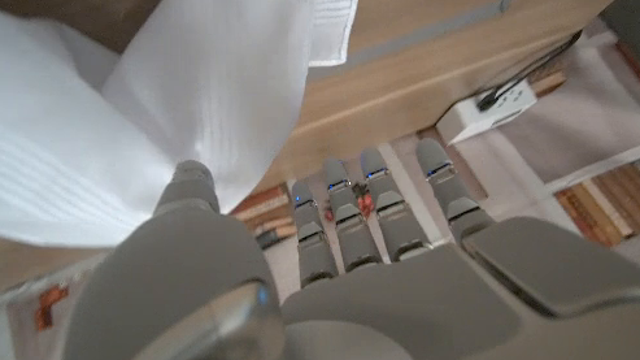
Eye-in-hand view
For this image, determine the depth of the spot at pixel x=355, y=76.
29.0 cm
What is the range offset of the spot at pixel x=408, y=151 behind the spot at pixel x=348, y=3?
34.1 cm
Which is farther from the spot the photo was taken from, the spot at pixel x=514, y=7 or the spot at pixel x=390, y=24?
The spot at pixel x=514, y=7
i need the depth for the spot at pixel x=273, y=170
41.0 cm
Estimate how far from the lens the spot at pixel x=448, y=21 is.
28.0 cm
